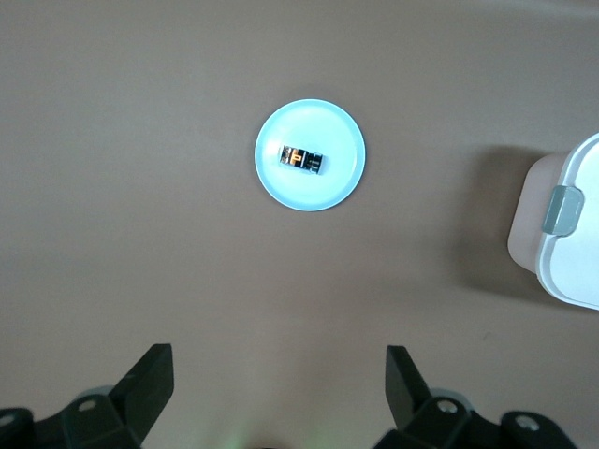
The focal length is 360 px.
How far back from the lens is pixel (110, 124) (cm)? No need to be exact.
approximately 63 cm
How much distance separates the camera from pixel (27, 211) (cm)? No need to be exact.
approximately 66 cm
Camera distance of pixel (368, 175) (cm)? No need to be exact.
approximately 63 cm
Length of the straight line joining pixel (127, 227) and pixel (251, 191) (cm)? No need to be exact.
approximately 24 cm
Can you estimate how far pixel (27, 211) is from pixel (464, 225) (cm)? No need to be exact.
approximately 79 cm
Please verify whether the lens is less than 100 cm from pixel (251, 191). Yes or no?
yes
